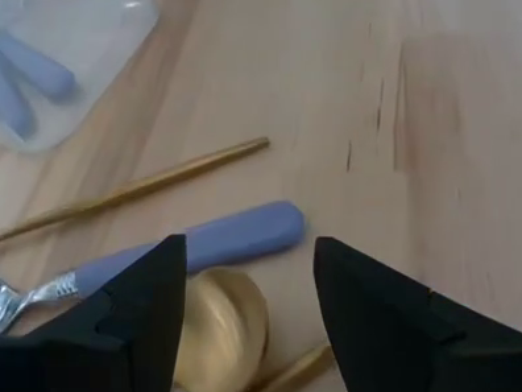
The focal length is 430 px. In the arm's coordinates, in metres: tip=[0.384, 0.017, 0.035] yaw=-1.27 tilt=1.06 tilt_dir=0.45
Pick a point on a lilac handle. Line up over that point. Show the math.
Lilac handle: at (259, 232)
Going straight down, the gripper lands at: (282, 322)
Offset right in the picture: about -0.004 m
Offset up in the picture: about 0.032 m
Picture right, in the arm's axes = (cos(yaw), sin(yaw)) = (cos(-1.27), sin(-1.27)) = (0.296, -0.955)
Picture up, in the arm's axes = (-sin(yaw), cos(yaw)) = (0.955, 0.296)
Move = offset right * picture right + offset up * picture up = -0.004 * (0.296, -0.955) + 0.032 * (0.955, 0.296) = (0.029, 0.013) m
New position = tip + move = (0.384, 0.017) + (0.029, 0.013) = (0.413, 0.030) m
Distance to move = sqrt(0.029^2 + 0.013^2) = 0.032 m
Lined up already (within 0.02 m)? 0.032 >= 0.02, so no
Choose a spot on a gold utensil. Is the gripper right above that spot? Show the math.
Gold utensil: at (317, 360)
Going straight down, the gripper lands at: (282, 322)
Offset right in the picture: about 0.010 m
Offset up in the picture: about -0.012 m
Picture right, in the arm's axes = (cos(yaw), sin(yaw)) = (cos(-1.27), sin(-1.27)) = (0.296, -0.955)
Picture up, in the arm's axes = (-sin(yaw), cos(yaw)) = (0.955, 0.296)
Move = offset right * picture right + offset up * picture up = 0.010 * (0.296, -0.955) + (-0.012) * (0.955, 0.296) = (-0.009, -0.013) m
New position = tip + move = (0.384, 0.017) + (-0.009, -0.013) = (0.375, 0.004) m
Distance to move = sqrt((-0.009)^2 + (-0.013)^2) = 0.016 m
Lined up (within 0.02 m)? 0.016 < 0.02, so yes
